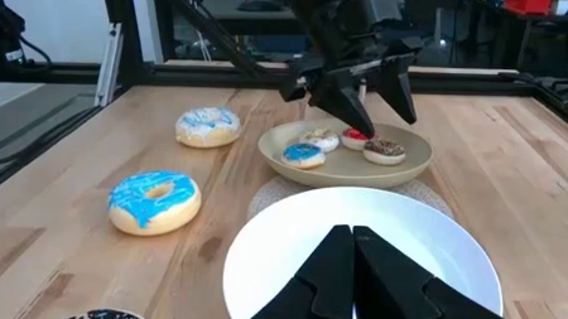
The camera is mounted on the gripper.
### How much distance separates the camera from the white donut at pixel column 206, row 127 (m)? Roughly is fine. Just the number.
0.52

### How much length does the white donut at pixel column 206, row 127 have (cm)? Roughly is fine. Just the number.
8

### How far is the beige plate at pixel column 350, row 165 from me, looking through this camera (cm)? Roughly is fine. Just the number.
47

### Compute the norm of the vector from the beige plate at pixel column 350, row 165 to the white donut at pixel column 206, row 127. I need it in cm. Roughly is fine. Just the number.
19

